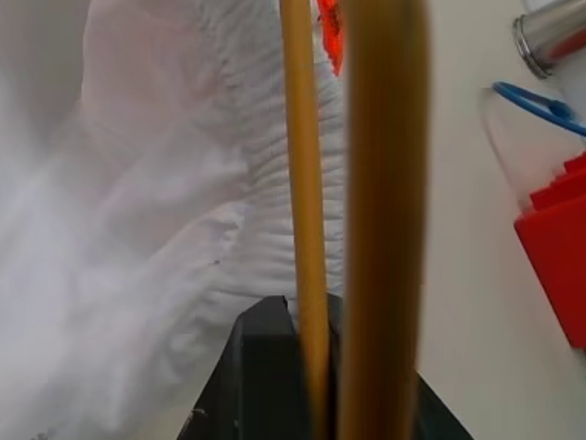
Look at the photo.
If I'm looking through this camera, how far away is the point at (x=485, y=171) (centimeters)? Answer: ~44.4cm.
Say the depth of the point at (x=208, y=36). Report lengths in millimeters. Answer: ~106mm.
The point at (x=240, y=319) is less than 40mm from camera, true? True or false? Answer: False.
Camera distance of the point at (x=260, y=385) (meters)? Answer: ~0.064m.
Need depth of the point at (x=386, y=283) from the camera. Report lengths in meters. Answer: ~0.057m.
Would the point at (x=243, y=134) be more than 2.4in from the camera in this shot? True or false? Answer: True.
